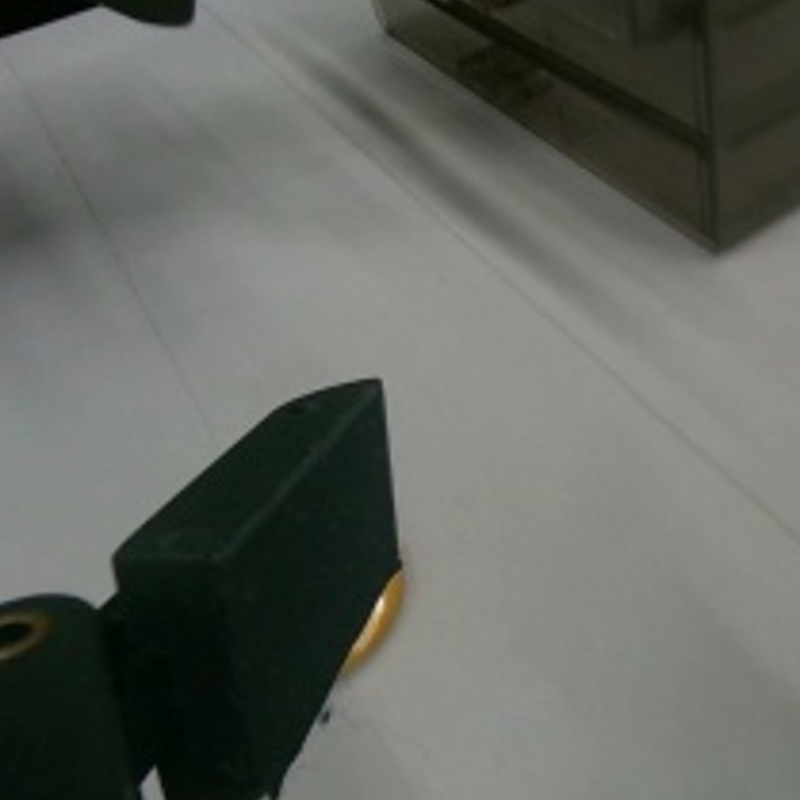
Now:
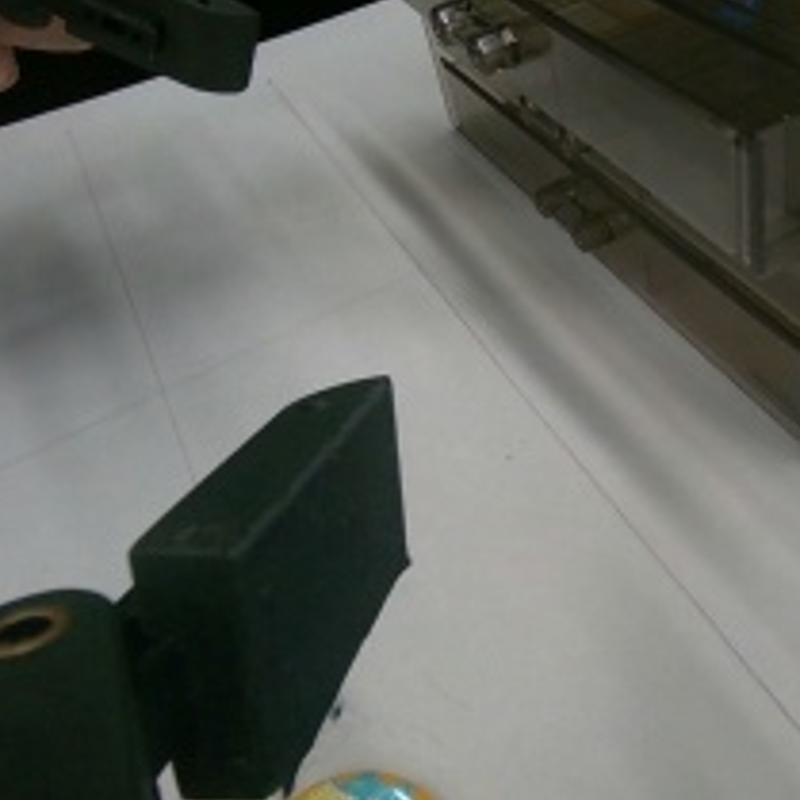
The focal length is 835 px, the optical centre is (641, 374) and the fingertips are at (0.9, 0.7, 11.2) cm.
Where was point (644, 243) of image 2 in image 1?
[557, 93]
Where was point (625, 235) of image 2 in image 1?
[542, 93]
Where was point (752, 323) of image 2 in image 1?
[647, 138]
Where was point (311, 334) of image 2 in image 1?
[273, 244]
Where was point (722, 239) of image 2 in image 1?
[601, 23]
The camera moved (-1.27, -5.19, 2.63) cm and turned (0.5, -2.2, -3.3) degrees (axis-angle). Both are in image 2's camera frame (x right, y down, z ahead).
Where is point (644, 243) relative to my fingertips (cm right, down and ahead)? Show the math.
Same point in image 1: (557, 93)
Lens distortion: small
Corrected for the turn = (557, 93) rotated by (-0.5, 2.2, 3.3) degrees = (605, 98)
Parallax in y = 98 − 243 = -145 px
Pixels from centre = 98 − 374 = -276 px
Depth = (focal length × move down − pixels from centre × move ahead) ÷ parallax = (835 × (-5.19) − (-276) × 2.63) ÷ (-145) = (-4333.65 − (-725.88)) ÷ (-145) = -3607.77 ÷ (-145) = 24.9 cm
Right of the camera = (x − centre x) × depth ÷ focal length = (644 − 641) × 24.9 ÷ 835 = 0.1 cm
Down from the camera = (y − centre y) × depth ÷ focal length = (243 − 374) × 24.9 ÷ 835 = -3.9 cm
From the fingertips = (right, down, depth) − fingertips = (0.1, -3.9, 24.9) − (0.9, 0.7, 11.2) = (-0.8, -4.6, 13.7) cm
Between the fingers? no
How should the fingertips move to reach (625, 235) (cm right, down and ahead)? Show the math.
Same point in image 1: (542, 93)
Lens distortion: small
Corrected for the turn = (542, 93) rotated by (-0.5, 2.2, 3.3) degrees = (591, 98)
Parallax in y = 98 − 235 = -137 px
Pixels from centre = 98 − 374 = -276 px
Depth = (focal length × move down − pixels from centre × move ahead) ÷ parallax = (835 × (-5.19) − (-276) × 2.63) ÷ (-137) = (-4333.65 − (-725.88)) ÷ (-137) = -3607.77 ÷ (-137) = 26.3 cm
Right of the camera = (x − centre x) × depth ÷ focal length = (625 − 641) × 26.3 ÷ 835 = -0.5 cm
Down from the camera = (y − centre y) × depth ÷ focal length = (235 − 374) × 26.3 ÷ 835 = -4.4 cm
From the fingertips = (right, down, depth) − fingertips = (-0.5, -4.4, 26.3) − (0.9, 0.7, 11.2) = (-1.4, -5.1, 15.1) cm
Between the fingers? no
